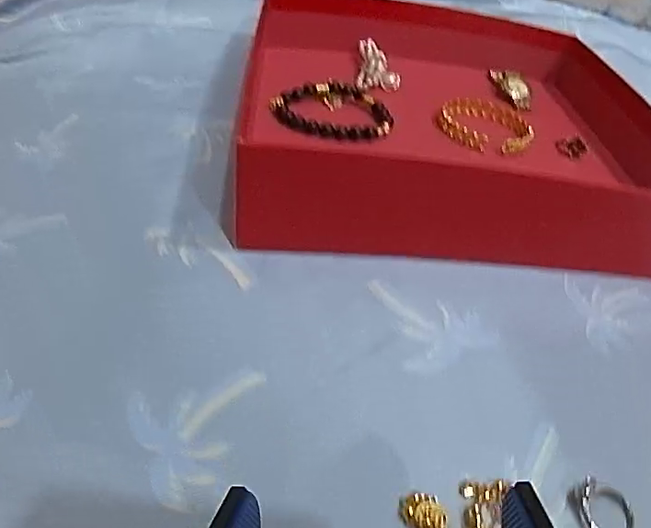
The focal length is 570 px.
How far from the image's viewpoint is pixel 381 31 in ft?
1.296

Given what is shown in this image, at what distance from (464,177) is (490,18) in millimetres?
250

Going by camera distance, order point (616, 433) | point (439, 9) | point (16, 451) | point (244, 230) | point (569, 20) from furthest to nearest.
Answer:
1. point (569, 20)
2. point (439, 9)
3. point (244, 230)
4. point (616, 433)
5. point (16, 451)

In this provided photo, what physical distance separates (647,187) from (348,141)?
18.3 centimetres

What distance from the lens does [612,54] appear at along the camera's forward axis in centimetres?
44.5

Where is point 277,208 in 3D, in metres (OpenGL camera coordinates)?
(-0.018, 0.021, -0.213)

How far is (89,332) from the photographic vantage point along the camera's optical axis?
0.609ft

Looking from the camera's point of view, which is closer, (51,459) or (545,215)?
(51,459)

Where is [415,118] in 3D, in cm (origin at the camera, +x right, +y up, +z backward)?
(5.3, 9.0, -33.5)

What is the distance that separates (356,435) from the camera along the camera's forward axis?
0.166m

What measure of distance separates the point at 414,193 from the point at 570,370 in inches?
3.52

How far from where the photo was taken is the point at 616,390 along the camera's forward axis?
7.50 inches

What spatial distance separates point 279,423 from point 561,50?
1.250ft

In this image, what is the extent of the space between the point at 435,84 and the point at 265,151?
227 mm

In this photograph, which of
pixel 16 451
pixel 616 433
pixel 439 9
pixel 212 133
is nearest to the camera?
pixel 16 451

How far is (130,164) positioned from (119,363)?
0.127 m

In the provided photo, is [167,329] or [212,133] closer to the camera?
[167,329]

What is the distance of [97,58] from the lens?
366 millimetres

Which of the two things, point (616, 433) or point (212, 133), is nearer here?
point (616, 433)

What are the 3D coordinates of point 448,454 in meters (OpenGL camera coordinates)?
(0.037, -0.058, -0.164)

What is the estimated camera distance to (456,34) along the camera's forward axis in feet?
1.306

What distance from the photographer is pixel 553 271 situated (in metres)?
0.241

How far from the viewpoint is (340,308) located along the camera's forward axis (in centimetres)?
20.7
